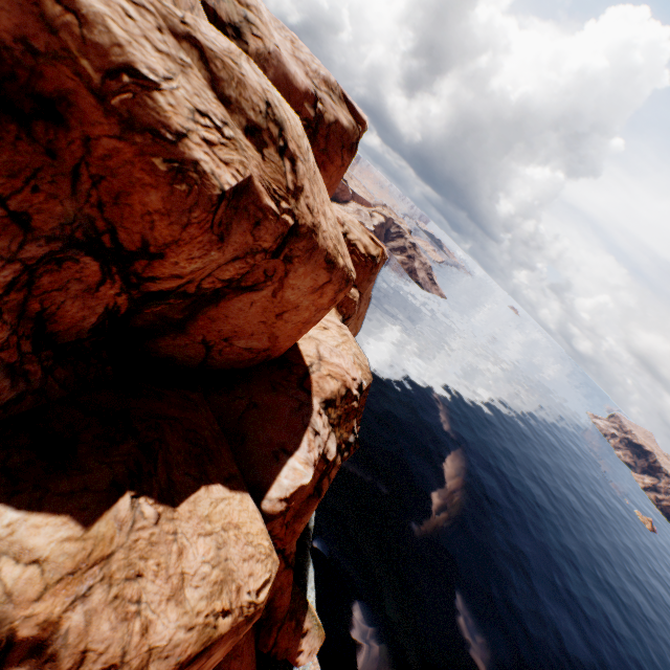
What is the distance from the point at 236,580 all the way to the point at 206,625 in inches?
64.6

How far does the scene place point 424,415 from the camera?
62.7m

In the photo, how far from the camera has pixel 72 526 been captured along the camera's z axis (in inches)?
318

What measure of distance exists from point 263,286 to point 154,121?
305 inches

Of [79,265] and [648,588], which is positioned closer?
[79,265]

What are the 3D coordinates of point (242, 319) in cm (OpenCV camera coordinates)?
(-456, -75, 1650)

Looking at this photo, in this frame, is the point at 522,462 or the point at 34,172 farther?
the point at 522,462

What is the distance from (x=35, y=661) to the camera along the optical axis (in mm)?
6973

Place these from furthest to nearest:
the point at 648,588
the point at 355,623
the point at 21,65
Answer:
the point at 648,588 → the point at 355,623 → the point at 21,65

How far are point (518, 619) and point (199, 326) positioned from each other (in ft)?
175

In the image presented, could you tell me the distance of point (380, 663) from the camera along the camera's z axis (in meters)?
27.9

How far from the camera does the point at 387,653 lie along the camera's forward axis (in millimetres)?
28750

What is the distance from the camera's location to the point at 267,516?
53.3 ft

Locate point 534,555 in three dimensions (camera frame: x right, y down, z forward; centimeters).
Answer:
(3239, 3579, 5441)

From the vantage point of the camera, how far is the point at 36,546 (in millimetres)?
7348

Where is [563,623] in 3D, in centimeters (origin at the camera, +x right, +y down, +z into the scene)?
(3228, 4071, 4728)

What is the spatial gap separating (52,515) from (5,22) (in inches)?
421

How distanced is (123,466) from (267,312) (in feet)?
30.3

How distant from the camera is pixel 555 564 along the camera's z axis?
186 feet

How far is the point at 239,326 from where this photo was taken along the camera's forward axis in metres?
16.7

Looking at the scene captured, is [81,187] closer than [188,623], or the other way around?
[81,187]

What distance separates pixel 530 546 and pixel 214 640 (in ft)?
205

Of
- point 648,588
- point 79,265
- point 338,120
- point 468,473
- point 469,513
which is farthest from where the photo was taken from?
point 648,588
